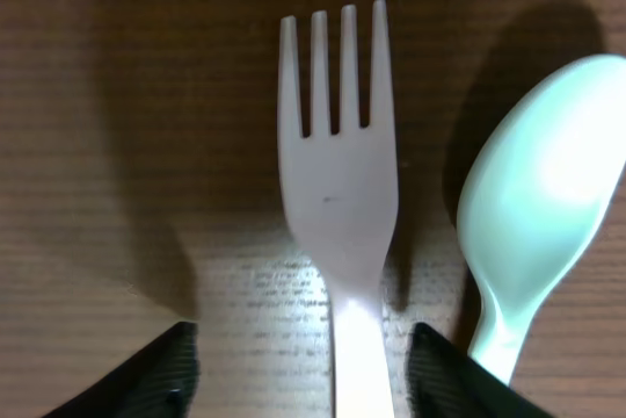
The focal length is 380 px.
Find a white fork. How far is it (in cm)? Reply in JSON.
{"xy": [337, 167], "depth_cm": 8.4}
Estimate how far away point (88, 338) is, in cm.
10.5
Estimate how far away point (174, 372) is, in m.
0.083
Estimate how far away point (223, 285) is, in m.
0.099
